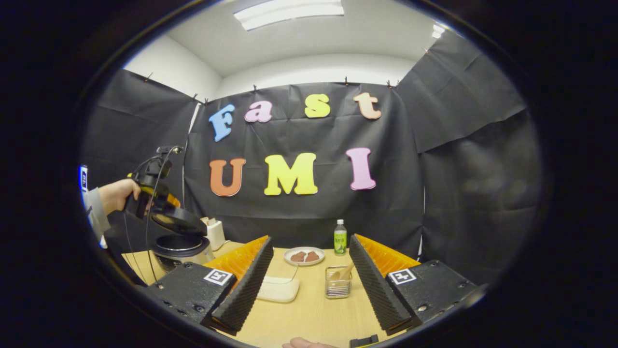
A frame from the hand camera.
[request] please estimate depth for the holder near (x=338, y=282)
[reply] Roughly 32.8 centimeters.
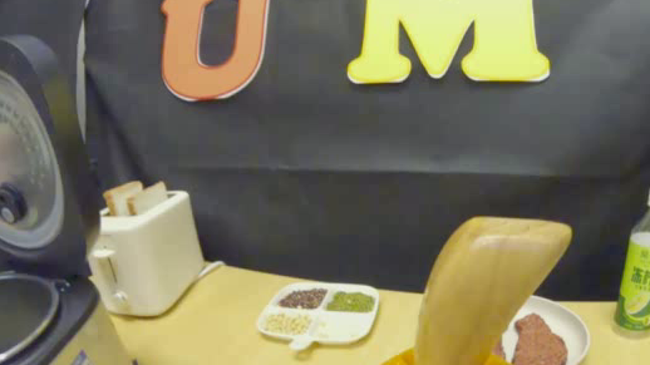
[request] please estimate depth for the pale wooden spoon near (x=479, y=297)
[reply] Roughly 8.4 centimeters.
